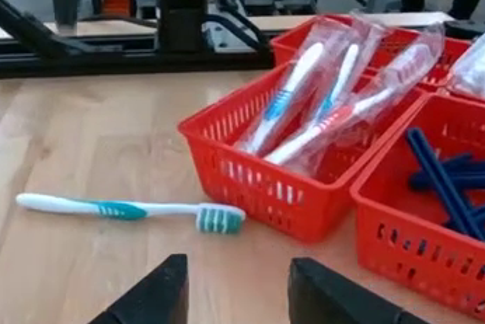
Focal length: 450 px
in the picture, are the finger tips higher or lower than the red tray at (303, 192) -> lower
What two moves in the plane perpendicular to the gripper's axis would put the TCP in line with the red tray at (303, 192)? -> right by 5.2 cm, down by 3.4 cm
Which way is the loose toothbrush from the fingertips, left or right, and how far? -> left by 5.7 cm
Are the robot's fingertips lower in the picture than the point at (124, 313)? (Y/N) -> N
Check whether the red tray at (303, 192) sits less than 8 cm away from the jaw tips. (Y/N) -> N
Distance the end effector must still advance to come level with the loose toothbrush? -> 18.4 cm
